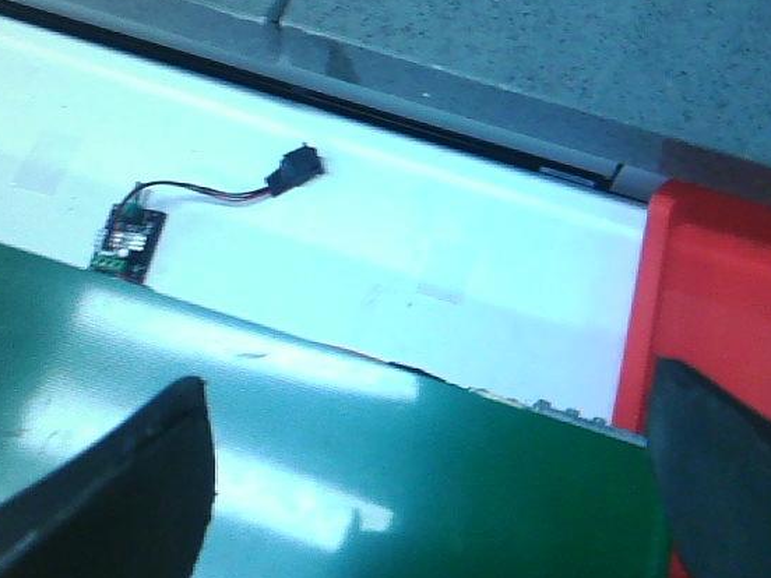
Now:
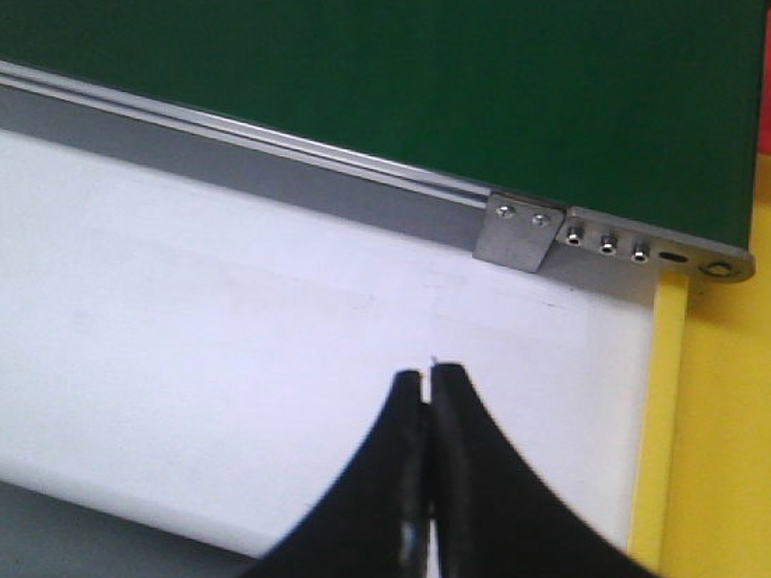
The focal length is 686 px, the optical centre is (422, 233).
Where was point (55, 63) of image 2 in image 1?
out of view
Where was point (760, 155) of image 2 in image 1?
out of view
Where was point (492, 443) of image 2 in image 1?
on the gripper
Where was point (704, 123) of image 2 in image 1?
out of view
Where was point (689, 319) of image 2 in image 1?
out of view
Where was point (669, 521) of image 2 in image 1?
out of view
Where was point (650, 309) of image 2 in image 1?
out of view
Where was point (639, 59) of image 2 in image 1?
[537, 558]
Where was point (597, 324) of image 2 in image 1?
out of view
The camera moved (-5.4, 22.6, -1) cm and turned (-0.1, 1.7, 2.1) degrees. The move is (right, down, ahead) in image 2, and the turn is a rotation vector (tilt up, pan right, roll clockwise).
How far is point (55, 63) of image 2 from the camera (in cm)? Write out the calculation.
In image 1: out of view, so can't triangulate
Depth by eye: about 31.0 cm
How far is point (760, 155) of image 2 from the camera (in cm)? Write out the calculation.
In image 1: out of view, so can't triangulate
Depth by eye: about 35.2 cm
